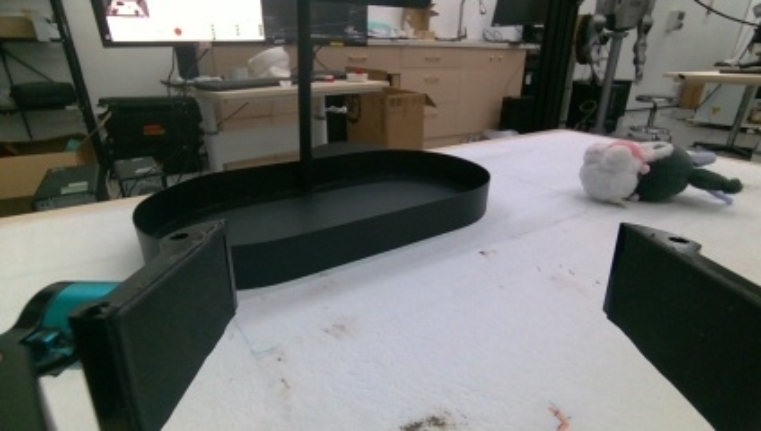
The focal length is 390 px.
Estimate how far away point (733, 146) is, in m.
2.92
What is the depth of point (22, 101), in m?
2.14
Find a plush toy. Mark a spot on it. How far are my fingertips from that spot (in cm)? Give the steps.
Where the fingertips would meet: pixel (416, 237), depth ≈ 11.2 cm
Plush toy: pixel (632, 171), depth ≈ 35.3 cm
Forward = object depth - fingertip depth = 35.3 - 11.2 = 24.1 cm
Right of the fingertips ≈ 22.1 cm
Down from the fingertips ≈ -4.6 cm
Distance = √(forward² + right² + down²) = √(24.1² + 22.1² + (-4.6)²) = 33.0 cm
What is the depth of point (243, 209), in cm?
34.3
